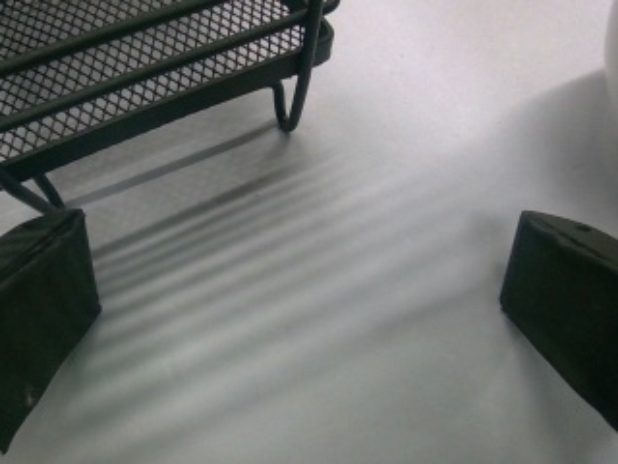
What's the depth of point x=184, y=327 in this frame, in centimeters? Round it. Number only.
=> 9
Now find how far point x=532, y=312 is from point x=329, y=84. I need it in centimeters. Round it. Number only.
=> 8
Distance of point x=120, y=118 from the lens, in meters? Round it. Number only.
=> 0.08
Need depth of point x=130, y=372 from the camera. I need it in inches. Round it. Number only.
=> 4
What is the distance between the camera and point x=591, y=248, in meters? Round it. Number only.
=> 0.07
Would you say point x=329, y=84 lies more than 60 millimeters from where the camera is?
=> yes
